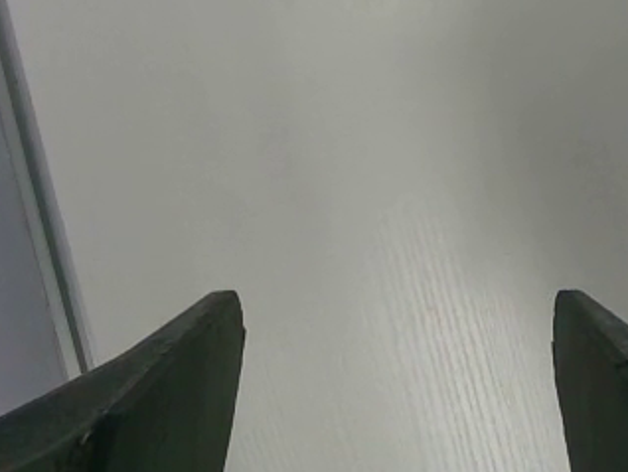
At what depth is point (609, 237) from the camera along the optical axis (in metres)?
0.381

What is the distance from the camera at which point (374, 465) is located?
42.1 cm

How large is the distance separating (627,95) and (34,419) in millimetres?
353

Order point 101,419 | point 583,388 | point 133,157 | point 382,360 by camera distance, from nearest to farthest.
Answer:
1. point 101,419
2. point 583,388
3. point 382,360
4. point 133,157

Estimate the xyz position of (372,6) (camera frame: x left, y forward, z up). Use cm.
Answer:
(-3.1, 40.8, 12.3)

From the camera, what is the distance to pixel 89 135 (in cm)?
45.7

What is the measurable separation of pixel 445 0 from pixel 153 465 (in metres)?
0.346

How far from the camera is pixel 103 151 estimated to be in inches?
17.92

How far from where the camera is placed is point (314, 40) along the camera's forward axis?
16.45 inches

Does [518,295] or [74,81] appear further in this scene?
[74,81]

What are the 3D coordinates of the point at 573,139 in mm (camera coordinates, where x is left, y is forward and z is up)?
(-134, 383, 50)

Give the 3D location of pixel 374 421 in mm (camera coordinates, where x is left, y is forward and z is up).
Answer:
(-33, 420, -100)

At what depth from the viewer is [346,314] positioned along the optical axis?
0.421 m

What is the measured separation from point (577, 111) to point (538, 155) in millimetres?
30

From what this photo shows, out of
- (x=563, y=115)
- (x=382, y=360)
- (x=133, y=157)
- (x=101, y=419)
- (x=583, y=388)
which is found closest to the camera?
(x=101, y=419)

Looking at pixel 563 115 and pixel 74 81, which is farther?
pixel 74 81

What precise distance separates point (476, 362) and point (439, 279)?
0.048m

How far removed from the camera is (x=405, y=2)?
40.3 cm

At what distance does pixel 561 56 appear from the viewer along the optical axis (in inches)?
15.05

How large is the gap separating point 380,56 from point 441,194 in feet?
0.266

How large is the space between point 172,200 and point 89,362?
109 mm

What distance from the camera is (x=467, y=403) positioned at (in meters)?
0.406

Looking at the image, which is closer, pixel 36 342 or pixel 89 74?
pixel 89 74
